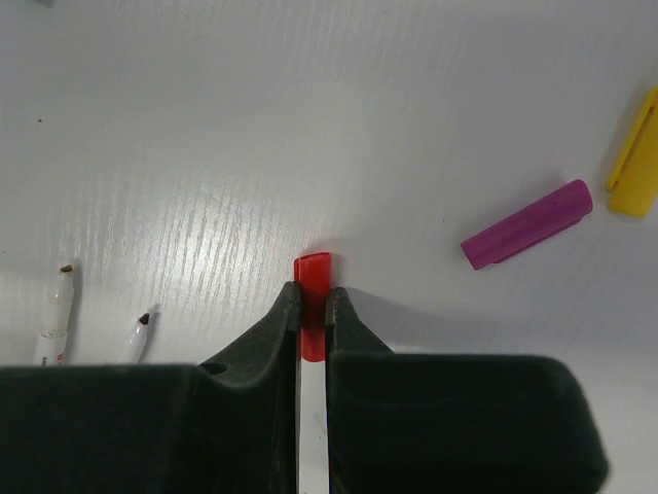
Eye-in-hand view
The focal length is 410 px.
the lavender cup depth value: not in the image
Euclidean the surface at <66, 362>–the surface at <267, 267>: 4.0 in
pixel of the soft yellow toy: soft yellow toy not found
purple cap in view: true
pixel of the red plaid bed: can't see any red plaid bed
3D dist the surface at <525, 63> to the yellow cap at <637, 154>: 1.8 in
